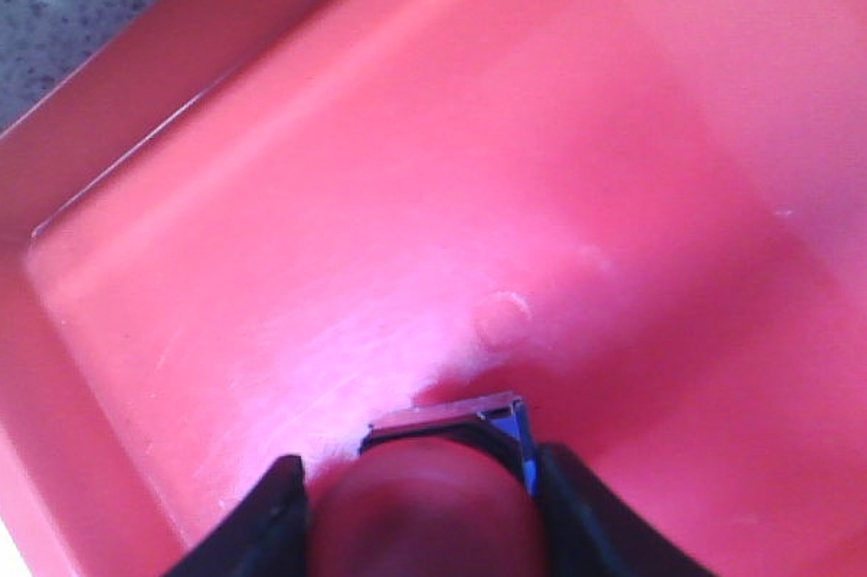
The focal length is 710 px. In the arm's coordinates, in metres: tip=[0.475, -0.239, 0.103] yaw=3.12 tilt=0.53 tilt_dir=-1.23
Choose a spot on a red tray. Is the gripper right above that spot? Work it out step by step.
Red tray: pixel (594, 200)
Spot straight below the gripper: (432, 507)
Offset right in the image ≈ 0.032 m
Offset up in the image ≈ 0.070 m
Image right, in the arm's axes = (cos(yaw), sin(yaw)) = (cos(3.12), sin(3.12)) = (-1.000, 0.022)
Image up, in the arm's axes = (-sin(yaw), cos(yaw)) = (-0.022, -1.000)
Move = offset right · image right + offset up · image up = 0.032 · (-1.000, 0.022) + 0.070 · (-0.022, -1.000) = (-0.034, -0.069) m
Target = tip + move = (0.475, -0.239) + (-0.034, -0.069) = (0.441, -0.308) m
Distance to move = √((-0.034)² + (-0.069)²) = 0.077 m
Lined up (within 0.02 m)? 0.077 ≥ 0.02, so no
